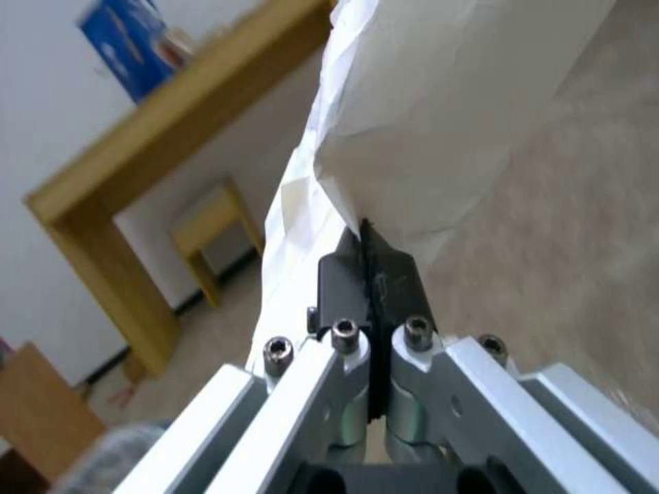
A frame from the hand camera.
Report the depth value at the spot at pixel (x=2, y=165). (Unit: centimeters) Roughly 159 cm from the viewpoint.
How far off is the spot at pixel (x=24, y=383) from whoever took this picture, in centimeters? Roughly 123 cm.
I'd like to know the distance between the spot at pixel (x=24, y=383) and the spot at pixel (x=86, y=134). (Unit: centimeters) Around 87 cm.
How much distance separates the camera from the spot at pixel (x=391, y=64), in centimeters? Around 12 cm.
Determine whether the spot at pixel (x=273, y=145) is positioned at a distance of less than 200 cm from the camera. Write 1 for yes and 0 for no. 1
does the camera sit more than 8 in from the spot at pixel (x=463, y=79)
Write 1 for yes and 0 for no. 0
